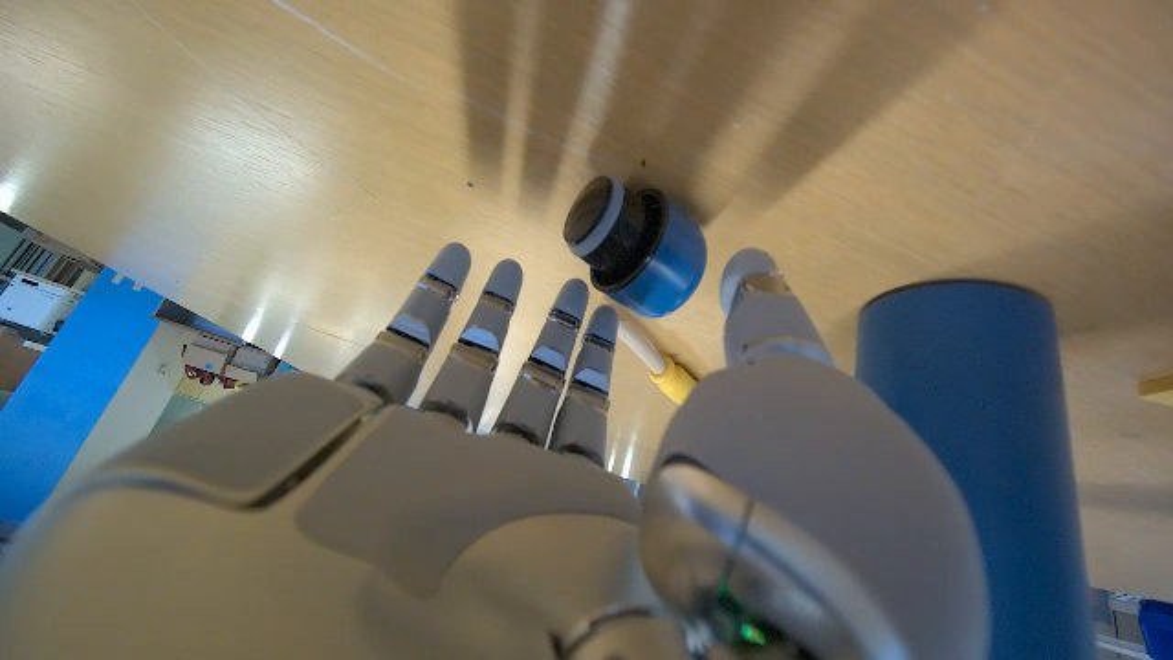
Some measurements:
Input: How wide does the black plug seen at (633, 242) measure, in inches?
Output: 2.1in
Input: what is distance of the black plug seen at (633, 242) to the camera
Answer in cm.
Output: 14.4cm
